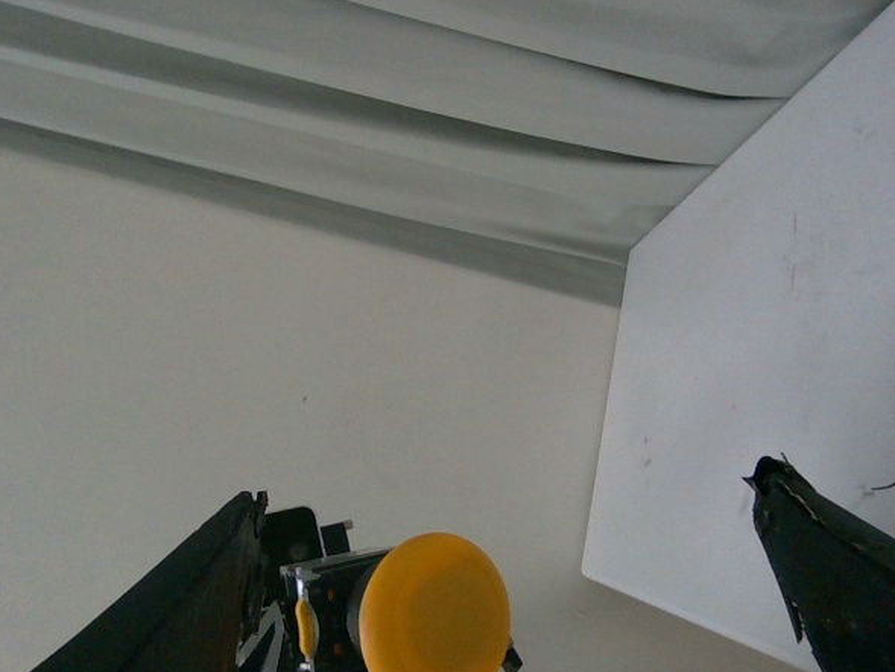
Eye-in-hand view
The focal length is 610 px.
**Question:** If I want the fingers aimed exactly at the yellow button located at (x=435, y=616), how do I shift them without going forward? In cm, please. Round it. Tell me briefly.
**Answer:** Just 1 cm to the left and 4 cm down.

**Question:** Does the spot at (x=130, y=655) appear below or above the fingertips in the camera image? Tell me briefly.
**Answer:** The spot at (x=130, y=655) appears below the fingertips in the camera image.

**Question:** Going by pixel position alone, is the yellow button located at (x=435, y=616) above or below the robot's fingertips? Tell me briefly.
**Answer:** The yellow button located at (x=435, y=616) appears below the robot's fingertips in the photo.

